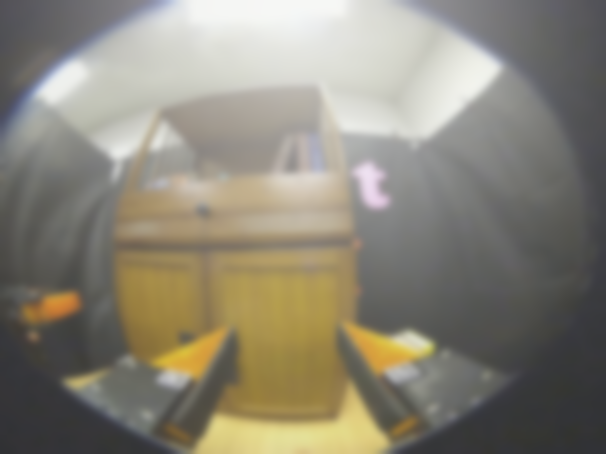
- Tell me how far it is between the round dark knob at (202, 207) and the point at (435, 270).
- 1157 mm
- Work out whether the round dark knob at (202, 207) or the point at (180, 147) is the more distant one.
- The point at (180, 147)
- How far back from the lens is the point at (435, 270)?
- 941 mm
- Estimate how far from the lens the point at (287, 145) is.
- 707 mm
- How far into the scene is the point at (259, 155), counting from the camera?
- 888 mm
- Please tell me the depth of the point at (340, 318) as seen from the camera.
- 347 mm
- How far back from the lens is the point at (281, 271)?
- 370 mm
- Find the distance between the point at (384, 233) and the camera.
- 993 mm
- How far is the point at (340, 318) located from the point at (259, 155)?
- 841 mm
